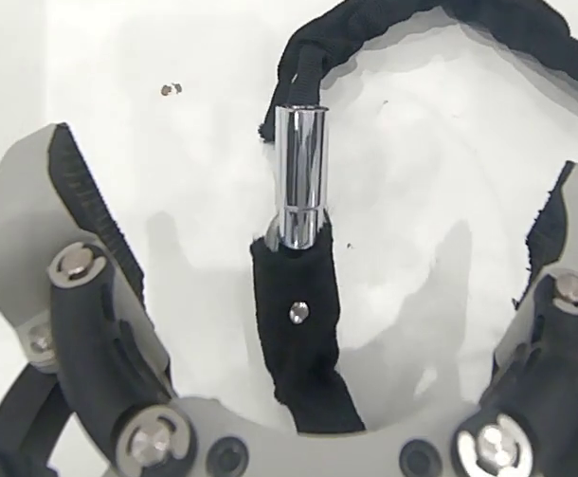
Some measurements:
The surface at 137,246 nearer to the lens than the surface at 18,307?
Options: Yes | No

No

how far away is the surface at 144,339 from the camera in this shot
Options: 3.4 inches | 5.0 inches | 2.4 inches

3.4 inches

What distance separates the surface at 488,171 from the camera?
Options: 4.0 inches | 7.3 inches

7.3 inches

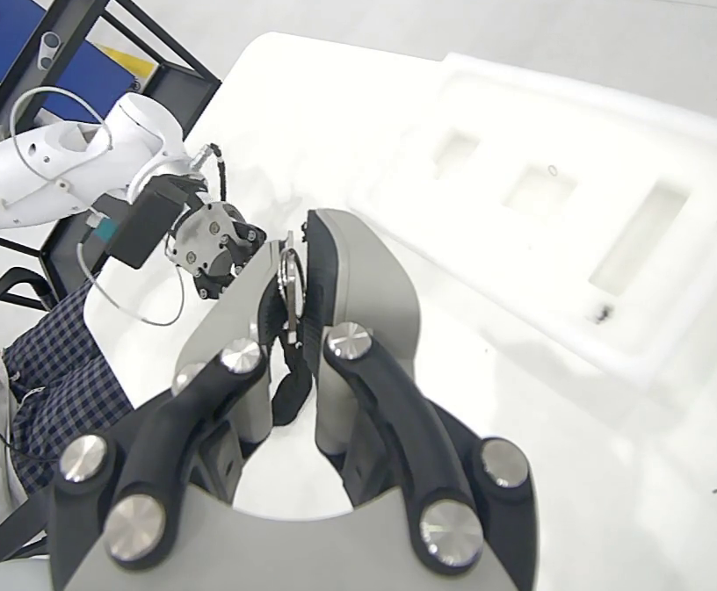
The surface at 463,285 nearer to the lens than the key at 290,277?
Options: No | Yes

No

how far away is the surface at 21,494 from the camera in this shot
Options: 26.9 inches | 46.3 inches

26.9 inches

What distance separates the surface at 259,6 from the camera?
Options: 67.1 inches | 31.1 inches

67.1 inches

